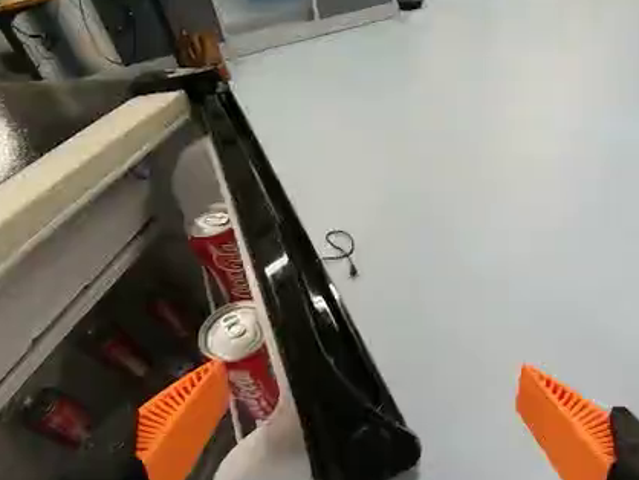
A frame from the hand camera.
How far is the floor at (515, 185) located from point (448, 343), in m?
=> Roughly 0.921 m in a straight line.
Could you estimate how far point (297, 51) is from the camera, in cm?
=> It's about 356.7 cm away.
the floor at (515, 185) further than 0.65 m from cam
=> yes
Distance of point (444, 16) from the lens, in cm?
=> 381.8 cm from the camera.
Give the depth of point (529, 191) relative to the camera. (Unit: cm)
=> 151.2 cm or so.
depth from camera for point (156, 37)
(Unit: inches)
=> It's roughly 123.3 in from the lens.
